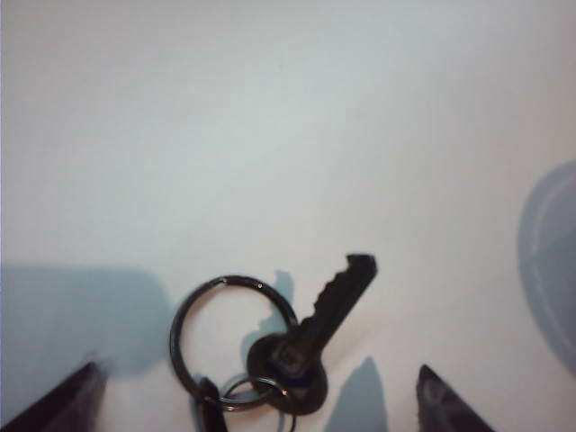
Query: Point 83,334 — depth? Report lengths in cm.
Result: 10.6 centimetres.
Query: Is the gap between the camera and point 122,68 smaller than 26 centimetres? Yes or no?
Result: Yes.
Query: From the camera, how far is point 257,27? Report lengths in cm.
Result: 14.4 centimetres.
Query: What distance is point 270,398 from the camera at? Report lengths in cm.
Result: 10.5 centimetres.
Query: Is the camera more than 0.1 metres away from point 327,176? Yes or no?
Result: Yes.
